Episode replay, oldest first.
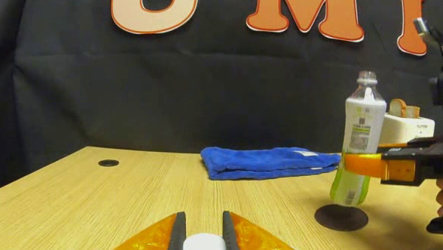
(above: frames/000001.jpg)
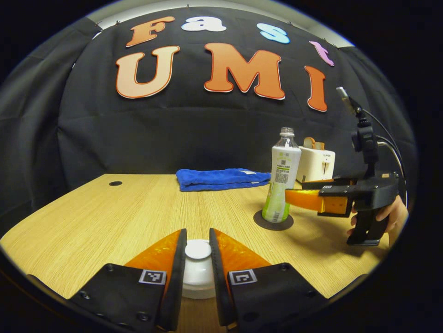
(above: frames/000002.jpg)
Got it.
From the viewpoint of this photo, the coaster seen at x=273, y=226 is 292mm away.
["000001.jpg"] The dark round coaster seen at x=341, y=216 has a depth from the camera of 364mm.
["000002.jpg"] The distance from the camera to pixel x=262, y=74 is 547mm.
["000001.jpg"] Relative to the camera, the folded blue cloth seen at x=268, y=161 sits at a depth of 590mm.
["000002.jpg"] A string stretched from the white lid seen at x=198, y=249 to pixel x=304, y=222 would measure 309mm.
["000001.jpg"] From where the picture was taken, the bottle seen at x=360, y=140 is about 278mm away.
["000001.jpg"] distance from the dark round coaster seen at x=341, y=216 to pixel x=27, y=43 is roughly 967mm
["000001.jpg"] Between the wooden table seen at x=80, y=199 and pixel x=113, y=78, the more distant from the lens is pixel x=113, y=78.
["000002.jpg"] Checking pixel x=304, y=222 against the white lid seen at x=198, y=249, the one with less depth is the white lid seen at x=198, y=249.
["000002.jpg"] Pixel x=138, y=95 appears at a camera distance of 493mm.
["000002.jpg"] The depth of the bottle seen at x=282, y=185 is 279mm.
